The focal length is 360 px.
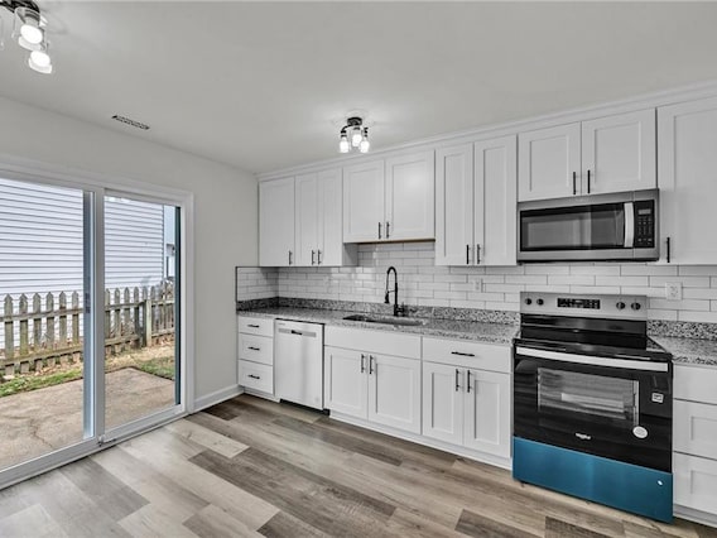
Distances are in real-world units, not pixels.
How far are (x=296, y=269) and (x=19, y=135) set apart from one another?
2.68 m

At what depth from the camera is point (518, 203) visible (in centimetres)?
276

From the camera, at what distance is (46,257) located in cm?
243

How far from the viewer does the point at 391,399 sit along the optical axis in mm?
2985

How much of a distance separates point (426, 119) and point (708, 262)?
1.95 m

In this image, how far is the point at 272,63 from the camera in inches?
75.1

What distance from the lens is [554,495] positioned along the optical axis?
229 centimetres

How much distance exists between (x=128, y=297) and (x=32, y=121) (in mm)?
1380

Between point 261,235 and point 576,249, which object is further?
point 261,235

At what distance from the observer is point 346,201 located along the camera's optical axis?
3.54 meters

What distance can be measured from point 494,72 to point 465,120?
2.19 ft

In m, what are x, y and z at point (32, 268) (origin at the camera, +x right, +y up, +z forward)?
(-2.20, 0.00, 2.36)

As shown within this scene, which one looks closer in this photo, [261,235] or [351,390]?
[351,390]

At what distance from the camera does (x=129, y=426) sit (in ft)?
9.50

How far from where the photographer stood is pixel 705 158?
225 cm

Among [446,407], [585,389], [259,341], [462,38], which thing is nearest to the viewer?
[462,38]

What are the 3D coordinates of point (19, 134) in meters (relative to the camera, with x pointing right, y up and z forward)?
(-2.21, 0.88, 2.28)

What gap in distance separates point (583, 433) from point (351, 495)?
4.78ft

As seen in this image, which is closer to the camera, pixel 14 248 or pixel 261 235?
pixel 14 248

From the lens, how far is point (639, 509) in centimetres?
210

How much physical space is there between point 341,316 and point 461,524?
6.59ft

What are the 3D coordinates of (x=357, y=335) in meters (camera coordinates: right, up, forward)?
(-0.01, -0.58, 3.16)

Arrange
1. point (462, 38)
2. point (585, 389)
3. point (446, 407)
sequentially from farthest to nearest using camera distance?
1. point (446, 407)
2. point (585, 389)
3. point (462, 38)
